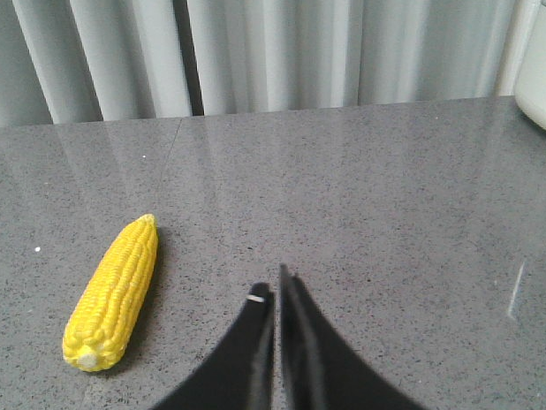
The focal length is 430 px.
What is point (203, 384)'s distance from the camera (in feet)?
0.230

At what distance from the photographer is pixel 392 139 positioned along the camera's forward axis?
2.109 feet

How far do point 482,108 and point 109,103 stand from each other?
24.62 inches

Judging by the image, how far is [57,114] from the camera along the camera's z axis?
0.743m

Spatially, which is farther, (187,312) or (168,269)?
(168,269)

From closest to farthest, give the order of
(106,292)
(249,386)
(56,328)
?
(249,386) → (106,292) → (56,328)

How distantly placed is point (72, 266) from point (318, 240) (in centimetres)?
25.6

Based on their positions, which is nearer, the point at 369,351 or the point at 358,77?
the point at 369,351

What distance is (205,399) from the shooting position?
0.216ft

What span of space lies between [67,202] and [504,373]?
497 millimetres

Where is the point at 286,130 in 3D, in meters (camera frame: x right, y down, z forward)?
(0.022, -0.118, 0.685)

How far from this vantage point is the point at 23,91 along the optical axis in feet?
2.420

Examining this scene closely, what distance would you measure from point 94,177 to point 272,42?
339 mm

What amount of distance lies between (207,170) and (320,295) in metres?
0.268

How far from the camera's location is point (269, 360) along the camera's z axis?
84 millimetres

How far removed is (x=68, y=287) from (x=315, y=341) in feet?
1.320

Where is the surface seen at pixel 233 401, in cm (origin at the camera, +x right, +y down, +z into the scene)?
(-0.6, 2.9, 6.5)

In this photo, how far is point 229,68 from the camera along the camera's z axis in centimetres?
72.4

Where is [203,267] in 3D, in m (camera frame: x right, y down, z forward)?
(-0.070, 0.063, 0.440)

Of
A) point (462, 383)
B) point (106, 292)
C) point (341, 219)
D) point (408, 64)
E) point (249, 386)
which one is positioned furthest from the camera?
point (408, 64)

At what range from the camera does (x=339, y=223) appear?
48.6cm

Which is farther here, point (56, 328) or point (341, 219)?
point (341, 219)

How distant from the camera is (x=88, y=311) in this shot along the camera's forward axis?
1.103ft
